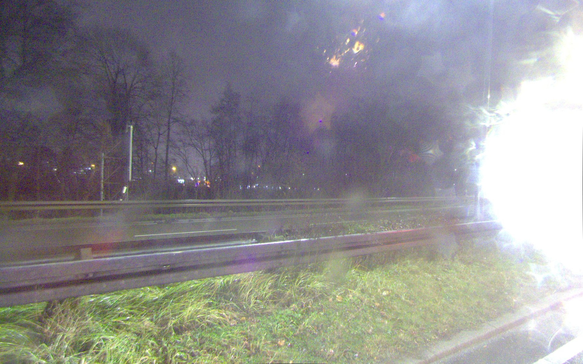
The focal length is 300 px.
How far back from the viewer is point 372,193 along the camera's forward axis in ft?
78.9

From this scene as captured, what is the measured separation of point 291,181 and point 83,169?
462 inches

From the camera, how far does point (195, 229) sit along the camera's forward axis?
9.14m

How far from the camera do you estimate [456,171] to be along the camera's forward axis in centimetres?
3791

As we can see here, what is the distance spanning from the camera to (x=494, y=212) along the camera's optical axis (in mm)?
7086

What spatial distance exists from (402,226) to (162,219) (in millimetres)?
10313

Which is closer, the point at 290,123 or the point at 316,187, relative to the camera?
the point at 316,187

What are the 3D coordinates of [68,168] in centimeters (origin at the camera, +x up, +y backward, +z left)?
(70, -1421, 1069)

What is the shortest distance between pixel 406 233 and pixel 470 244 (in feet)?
7.18

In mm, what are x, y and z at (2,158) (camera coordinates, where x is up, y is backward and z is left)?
(1249, -15193, 14806)

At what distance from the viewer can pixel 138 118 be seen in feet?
110

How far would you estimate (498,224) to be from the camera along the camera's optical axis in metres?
6.46

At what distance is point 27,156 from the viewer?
15.5 m

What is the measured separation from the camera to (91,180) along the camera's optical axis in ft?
41.3

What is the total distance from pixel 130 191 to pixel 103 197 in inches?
96.1

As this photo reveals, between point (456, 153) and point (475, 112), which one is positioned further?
point (456, 153)

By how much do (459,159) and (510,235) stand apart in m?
35.2

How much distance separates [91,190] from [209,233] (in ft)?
24.7

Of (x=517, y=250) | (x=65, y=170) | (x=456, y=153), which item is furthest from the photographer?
(x=456, y=153)

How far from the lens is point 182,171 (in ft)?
55.6

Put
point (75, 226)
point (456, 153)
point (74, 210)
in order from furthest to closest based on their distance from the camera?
point (456, 153), point (74, 210), point (75, 226)

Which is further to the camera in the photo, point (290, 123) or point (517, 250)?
point (290, 123)

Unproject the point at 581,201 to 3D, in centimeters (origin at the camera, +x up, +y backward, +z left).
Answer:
(-62, -1091, -1049)
